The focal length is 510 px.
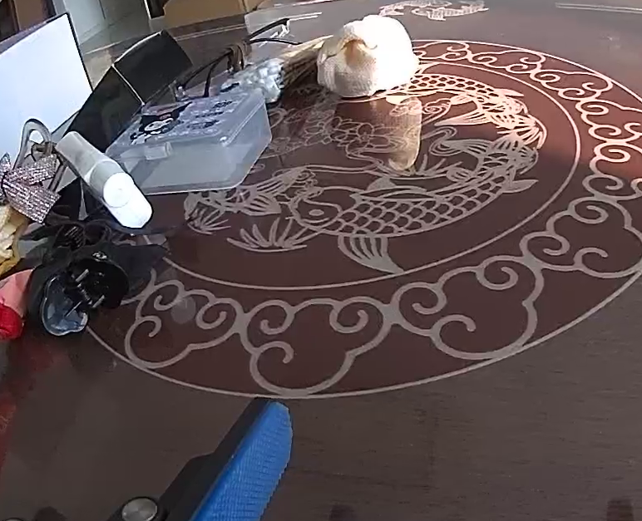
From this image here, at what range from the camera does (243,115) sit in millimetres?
276

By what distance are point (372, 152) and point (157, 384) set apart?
0.16 metres

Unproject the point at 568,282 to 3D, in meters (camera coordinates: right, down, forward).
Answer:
(0.091, 0.008, 0.173)

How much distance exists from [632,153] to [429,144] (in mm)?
109

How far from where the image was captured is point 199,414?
0.17 m

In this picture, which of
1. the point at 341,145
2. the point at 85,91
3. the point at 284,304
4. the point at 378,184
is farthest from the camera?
the point at 85,91

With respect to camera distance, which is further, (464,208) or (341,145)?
(341,145)

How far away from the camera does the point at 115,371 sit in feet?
0.66

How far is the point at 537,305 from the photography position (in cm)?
16.9

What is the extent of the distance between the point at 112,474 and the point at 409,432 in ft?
0.35

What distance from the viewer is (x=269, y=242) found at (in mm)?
234

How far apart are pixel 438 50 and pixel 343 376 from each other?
0.30 meters

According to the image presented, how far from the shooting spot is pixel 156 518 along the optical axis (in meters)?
0.07

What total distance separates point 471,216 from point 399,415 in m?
0.10

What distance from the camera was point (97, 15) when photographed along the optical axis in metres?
3.91

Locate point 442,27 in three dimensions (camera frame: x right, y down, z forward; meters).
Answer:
(0.100, -0.211, 0.420)

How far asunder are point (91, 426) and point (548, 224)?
0.674ft

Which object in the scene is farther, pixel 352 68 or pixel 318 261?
pixel 352 68

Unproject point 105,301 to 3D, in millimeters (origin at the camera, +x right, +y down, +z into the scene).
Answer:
(-103, 18, 225)

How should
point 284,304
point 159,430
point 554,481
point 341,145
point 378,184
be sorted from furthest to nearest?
point 341,145 → point 378,184 → point 284,304 → point 159,430 → point 554,481

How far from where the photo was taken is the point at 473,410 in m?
0.15

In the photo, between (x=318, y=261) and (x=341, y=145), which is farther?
(x=341, y=145)

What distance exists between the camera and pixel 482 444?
0.451 ft
